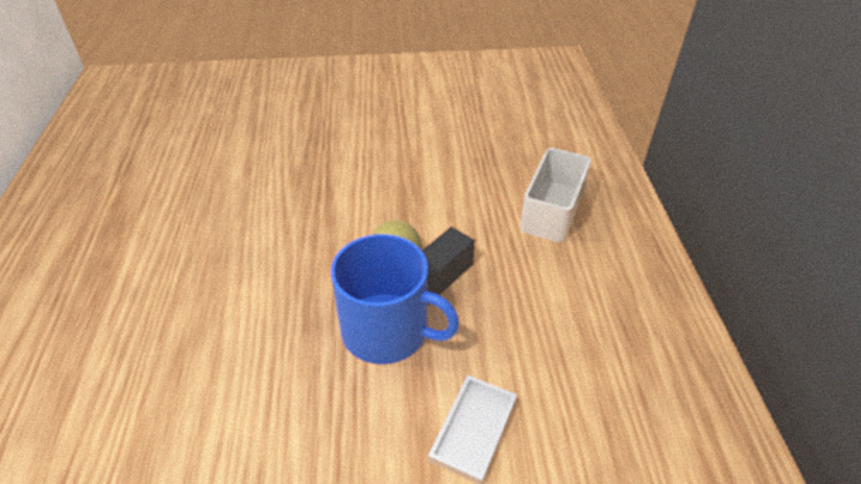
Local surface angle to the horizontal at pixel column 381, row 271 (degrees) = 90
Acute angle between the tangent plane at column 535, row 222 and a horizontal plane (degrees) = 90
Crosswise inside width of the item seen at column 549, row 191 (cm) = 4.9
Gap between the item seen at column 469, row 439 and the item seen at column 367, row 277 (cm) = 3.7
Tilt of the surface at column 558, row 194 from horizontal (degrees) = 0
